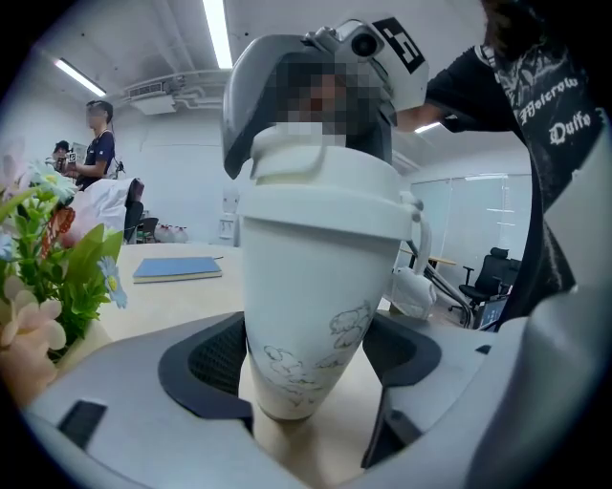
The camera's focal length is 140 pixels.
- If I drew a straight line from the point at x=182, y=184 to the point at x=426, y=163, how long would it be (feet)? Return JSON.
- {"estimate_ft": 18.3}
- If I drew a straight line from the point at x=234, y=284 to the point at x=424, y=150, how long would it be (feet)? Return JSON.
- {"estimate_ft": 15.3}
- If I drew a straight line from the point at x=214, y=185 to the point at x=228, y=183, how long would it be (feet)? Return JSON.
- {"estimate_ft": 0.9}
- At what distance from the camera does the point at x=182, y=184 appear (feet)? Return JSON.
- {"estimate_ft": 7.2}
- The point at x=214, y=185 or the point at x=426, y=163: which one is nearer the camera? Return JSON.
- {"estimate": "point at x=214, y=185"}
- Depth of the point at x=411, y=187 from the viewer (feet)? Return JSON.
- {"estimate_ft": 11.2}
